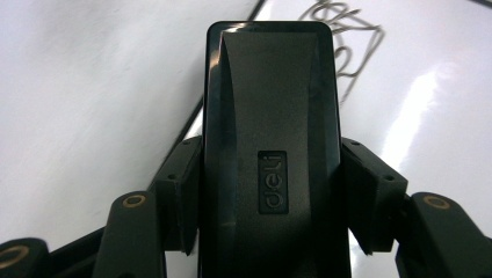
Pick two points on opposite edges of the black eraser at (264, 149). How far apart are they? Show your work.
True size ≈ 4.2 cm
Edges: (205, 150), (339, 148)
Size in the image = √((339 - 205)² + (150 - 148)²) = 134 px
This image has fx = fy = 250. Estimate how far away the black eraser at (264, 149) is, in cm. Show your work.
Distance from the camera = focal length · true size / size in the image = 250 · 4.2 / 134 = 7.8 cm
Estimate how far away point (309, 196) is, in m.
0.075
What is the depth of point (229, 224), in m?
0.073
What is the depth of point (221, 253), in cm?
7.2
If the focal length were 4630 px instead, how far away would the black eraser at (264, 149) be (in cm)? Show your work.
Distance from the camera = focal length · true size / size in the image = 4630 · 4.2 / 134 = 145.1 cm
